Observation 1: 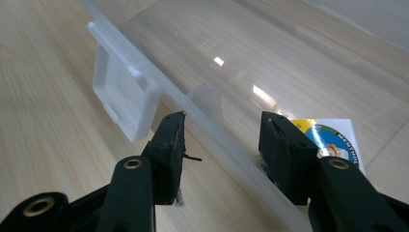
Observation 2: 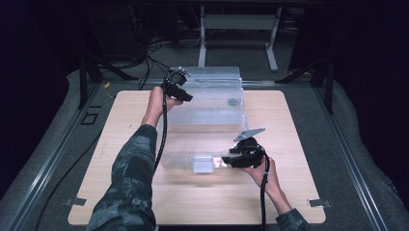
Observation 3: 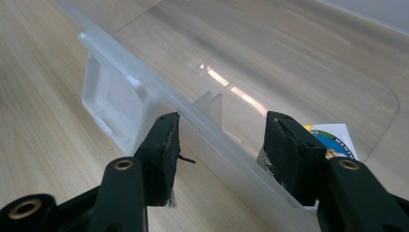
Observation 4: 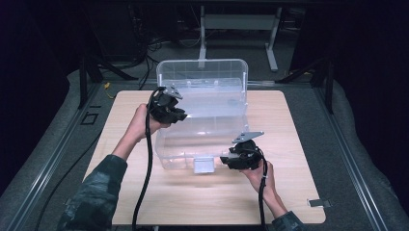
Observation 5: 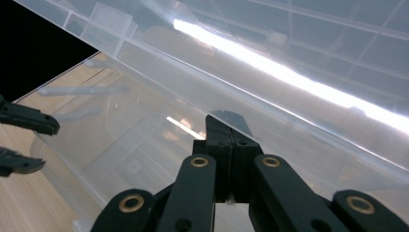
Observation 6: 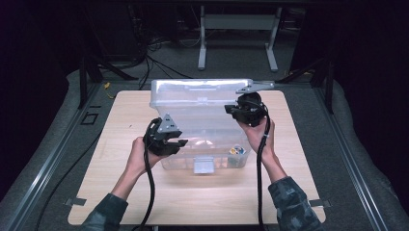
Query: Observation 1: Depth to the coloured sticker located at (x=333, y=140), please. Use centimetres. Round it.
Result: 11 centimeters
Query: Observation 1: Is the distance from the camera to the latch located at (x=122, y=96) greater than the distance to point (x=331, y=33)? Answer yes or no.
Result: No
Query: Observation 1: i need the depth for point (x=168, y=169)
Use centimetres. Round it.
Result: 8 centimeters
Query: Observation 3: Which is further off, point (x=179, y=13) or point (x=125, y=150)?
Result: Point (x=179, y=13)
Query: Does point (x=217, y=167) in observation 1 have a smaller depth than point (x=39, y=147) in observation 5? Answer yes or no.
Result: Yes
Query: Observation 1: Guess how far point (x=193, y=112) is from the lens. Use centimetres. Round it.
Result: 20 centimeters
